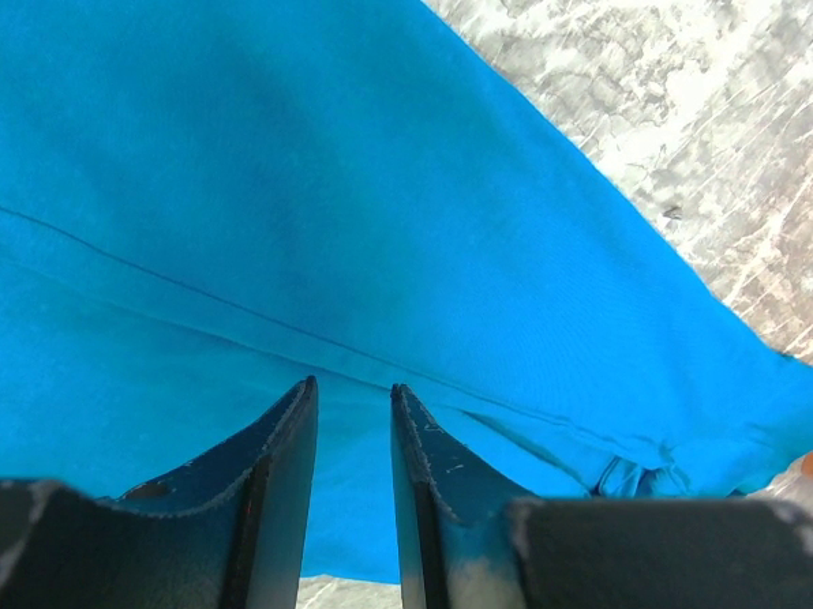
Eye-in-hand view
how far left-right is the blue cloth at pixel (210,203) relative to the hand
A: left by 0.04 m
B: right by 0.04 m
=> A
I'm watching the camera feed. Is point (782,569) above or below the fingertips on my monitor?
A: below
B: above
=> A
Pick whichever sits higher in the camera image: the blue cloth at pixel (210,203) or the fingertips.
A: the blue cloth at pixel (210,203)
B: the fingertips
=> A
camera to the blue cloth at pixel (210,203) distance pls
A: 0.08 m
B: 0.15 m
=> B
